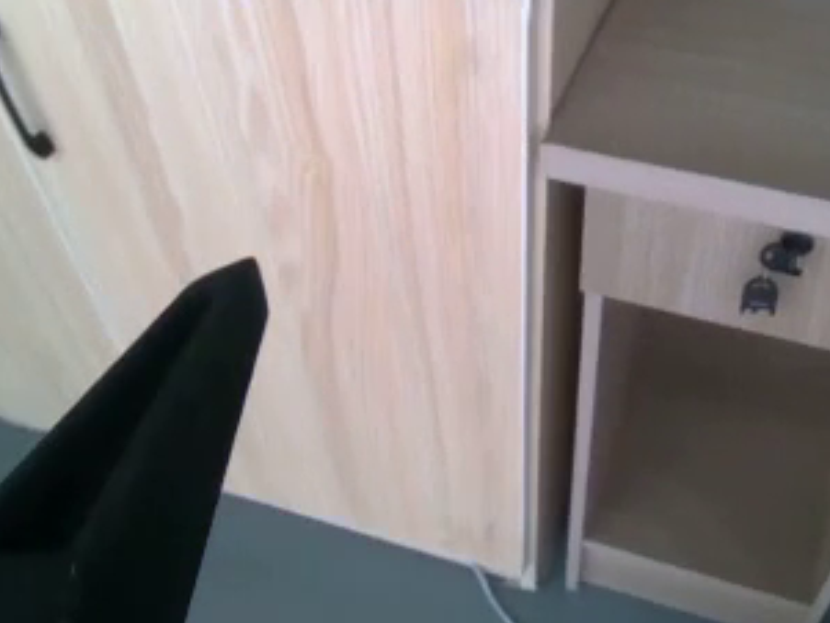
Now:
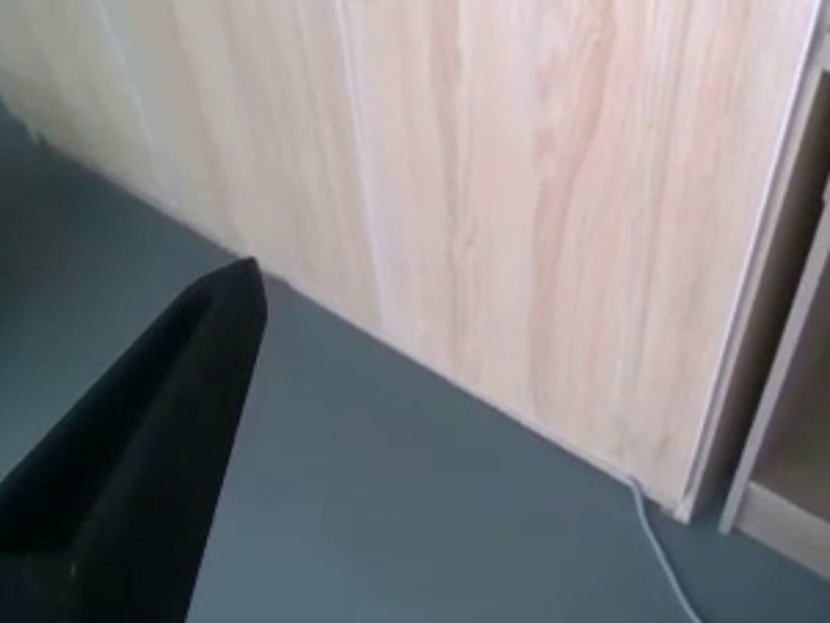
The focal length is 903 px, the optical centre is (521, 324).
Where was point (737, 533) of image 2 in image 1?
[584, 586]
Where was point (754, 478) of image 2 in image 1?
[587, 538]
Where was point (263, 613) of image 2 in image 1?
out of view
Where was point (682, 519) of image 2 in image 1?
[528, 587]
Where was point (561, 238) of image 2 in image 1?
[333, 362]
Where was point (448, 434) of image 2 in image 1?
[272, 559]
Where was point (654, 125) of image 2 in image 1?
[397, 247]
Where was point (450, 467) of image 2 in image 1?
[282, 595]
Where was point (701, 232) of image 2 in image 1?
[471, 338]
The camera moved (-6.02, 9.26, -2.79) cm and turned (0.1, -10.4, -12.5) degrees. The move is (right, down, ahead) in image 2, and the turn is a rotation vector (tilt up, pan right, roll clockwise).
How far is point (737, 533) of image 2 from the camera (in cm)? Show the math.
Same point in image 1: (584, 586)
Lens distortion: small
With the camera's turn undone = (584, 586) rotated by (-0.1, 10.4, 12.5) degrees = (691, 620)
Shift in y = 620 − 533 = 87 px
Pixels from centre = 620 − 324 = 296 px
Depth = (focal length × move down − pixels from centre × move ahead) ÷ shift = (903 × 9.26 − 296 × (-2.79)) ÷ 87 = (8361.78 − (-825.84)) ÷ 87 = 9187.62 ÷ 87 = 105.6 cm
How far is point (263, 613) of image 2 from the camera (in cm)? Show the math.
Same point in image 1: out of view, so can't triangulate
Estimated depth ≈ 99.9 cm
